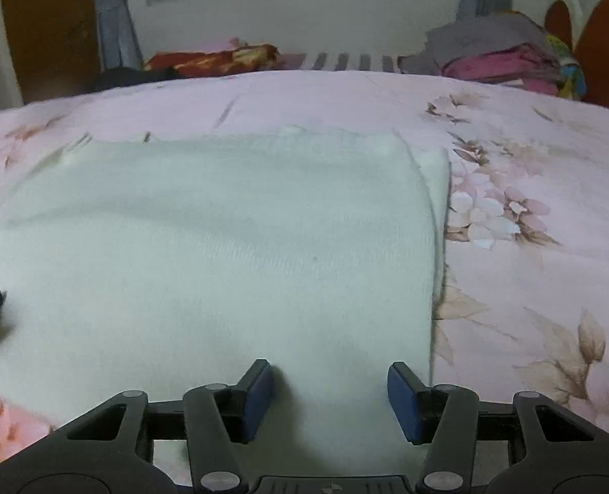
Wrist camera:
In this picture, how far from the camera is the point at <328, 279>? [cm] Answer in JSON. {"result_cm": 19.8}
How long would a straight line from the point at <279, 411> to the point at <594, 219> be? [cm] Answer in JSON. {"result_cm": 26.8}
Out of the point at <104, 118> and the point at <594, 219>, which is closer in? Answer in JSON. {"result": "point at <594, 219>"}
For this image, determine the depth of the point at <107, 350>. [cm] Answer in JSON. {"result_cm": 16.8}
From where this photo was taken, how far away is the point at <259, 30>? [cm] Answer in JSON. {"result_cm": 166.8}
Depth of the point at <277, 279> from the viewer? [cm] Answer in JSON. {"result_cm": 20.0}
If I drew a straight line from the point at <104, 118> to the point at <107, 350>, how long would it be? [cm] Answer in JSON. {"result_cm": 37.5}
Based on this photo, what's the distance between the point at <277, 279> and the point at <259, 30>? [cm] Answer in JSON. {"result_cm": 185.4}
